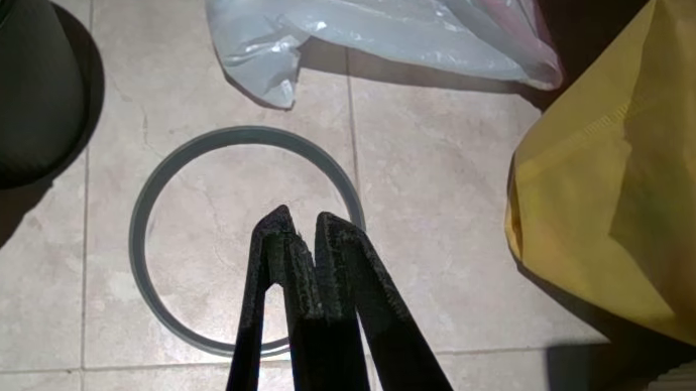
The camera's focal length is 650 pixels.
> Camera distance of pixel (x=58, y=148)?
66.1 cm.
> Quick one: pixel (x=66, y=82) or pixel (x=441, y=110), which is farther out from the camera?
Pixel (x=441, y=110).
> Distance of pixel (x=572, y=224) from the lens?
62.4 cm.
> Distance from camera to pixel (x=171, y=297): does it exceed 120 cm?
No.
